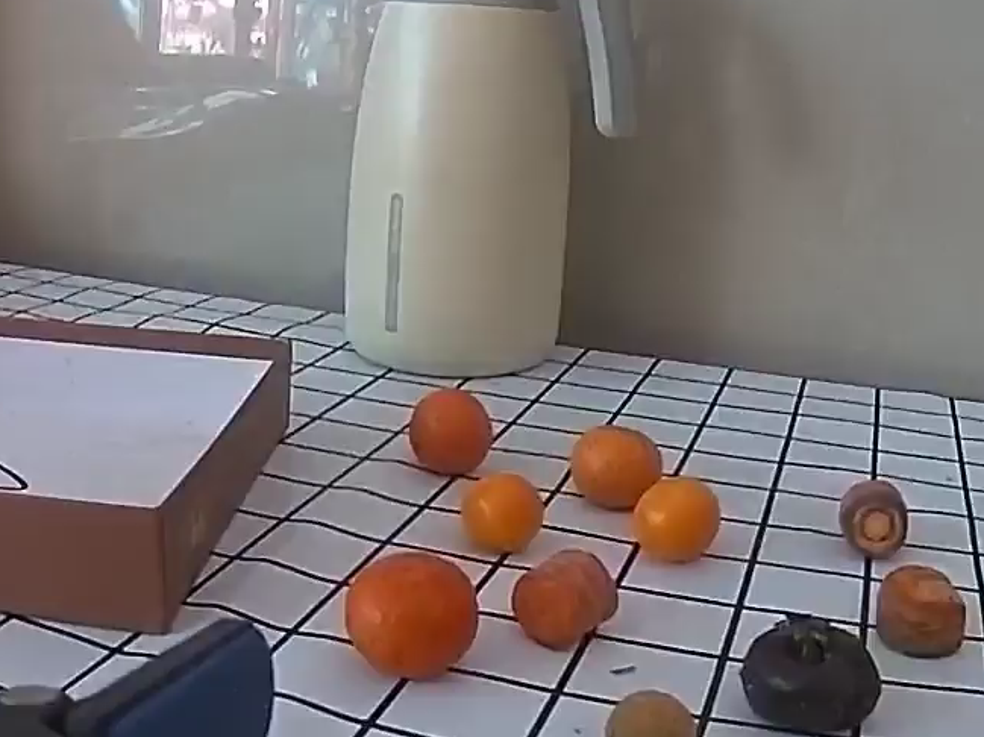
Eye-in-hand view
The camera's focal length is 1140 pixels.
<question>With +z pointing forward from the camera, does the cream thermos jug have the greater z coordinate compared with the small tan fruit seen at 649,736?</question>
<answer>Yes</answer>
<question>When the wrist drifts left in the image from above the dark mangosteen, is it going toward or away from the cream thermos jug?</question>
<answer>Toward</answer>
<question>Suppose the cream thermos jug were placed in the small tan fruit seen at 649,736's spot. Would it appear larger in the camera image than it does now?</question>
<answer>Yes</answer>
<question>If I'm facing the camera, should I look to my right or left of the dark mangosteen to find the small tan fruit seen at 649,736?</question>
<answer>Right</answer>
<question>Moving the center of a region of interest from the small tan fruit seen at 649,736 over to the cream thermos jug, is the horizontal move to the left or right?</question>
<answer>Left</answer>
